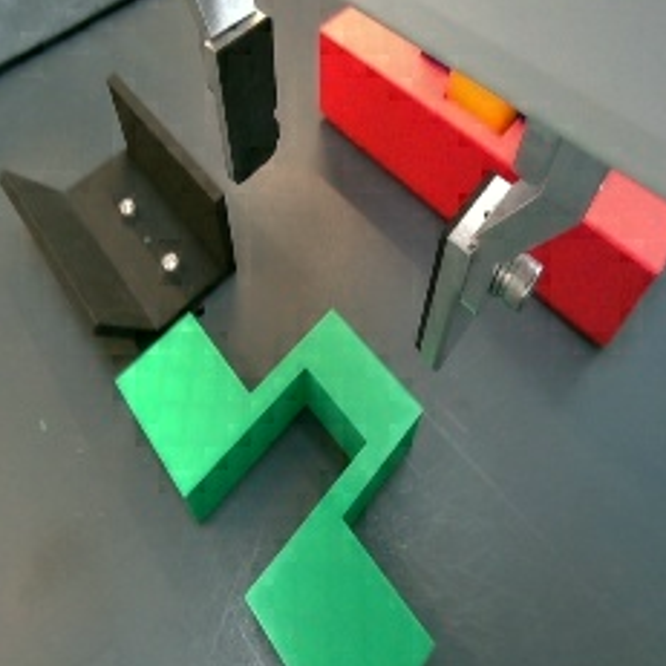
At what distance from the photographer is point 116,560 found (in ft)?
0.680

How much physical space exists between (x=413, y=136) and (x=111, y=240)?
201 mm

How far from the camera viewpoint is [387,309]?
27.4cm

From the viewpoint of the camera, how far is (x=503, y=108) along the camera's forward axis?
0.257 metres

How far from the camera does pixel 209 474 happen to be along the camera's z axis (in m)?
0.198

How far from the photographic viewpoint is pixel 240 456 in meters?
0.214

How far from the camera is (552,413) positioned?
24.8 centimetres

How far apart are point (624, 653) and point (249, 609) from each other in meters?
0.164

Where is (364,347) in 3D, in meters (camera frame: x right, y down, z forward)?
(0.016, 0.005, 0.226)

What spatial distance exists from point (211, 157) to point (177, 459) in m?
0.193

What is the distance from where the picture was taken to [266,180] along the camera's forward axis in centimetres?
31.9

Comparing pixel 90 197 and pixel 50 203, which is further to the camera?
pixel 90 197

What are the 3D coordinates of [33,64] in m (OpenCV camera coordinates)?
(-0.258, -0.174, 0.371)

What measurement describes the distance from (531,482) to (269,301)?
0.532 feet

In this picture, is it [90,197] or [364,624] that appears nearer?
[364,624]

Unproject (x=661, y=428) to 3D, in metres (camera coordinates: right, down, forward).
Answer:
(0.175, 0.038, 0.246)

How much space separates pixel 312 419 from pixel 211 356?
0.195ft

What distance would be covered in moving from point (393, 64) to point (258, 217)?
115mm

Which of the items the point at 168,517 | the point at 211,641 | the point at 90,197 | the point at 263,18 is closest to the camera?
the point at 263,18

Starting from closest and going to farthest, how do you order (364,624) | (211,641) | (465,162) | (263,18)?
(263,18)
(364,624)
(211,641)
(465,162)

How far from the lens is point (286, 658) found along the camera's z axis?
6.58 inches

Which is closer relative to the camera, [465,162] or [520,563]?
[520,563]

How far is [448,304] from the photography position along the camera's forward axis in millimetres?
123
